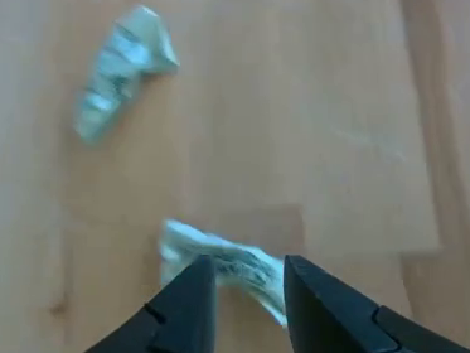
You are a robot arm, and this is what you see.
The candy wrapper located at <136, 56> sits 9.7 cm from the gripper's fingertips.
